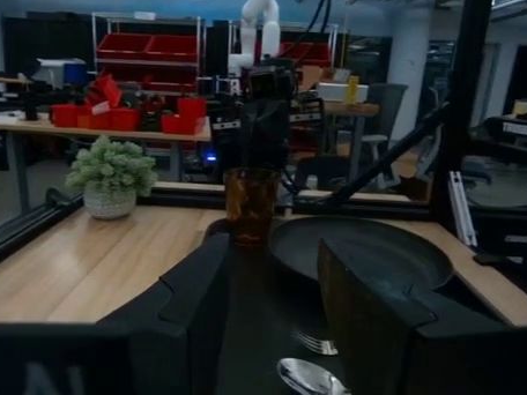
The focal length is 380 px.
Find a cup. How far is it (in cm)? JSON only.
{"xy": [250, 183], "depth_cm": 58.6}
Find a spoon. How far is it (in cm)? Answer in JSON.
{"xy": [302, 371], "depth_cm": 34.1}
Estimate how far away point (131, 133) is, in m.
2.135
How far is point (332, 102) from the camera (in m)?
2.274
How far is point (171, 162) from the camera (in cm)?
255.8
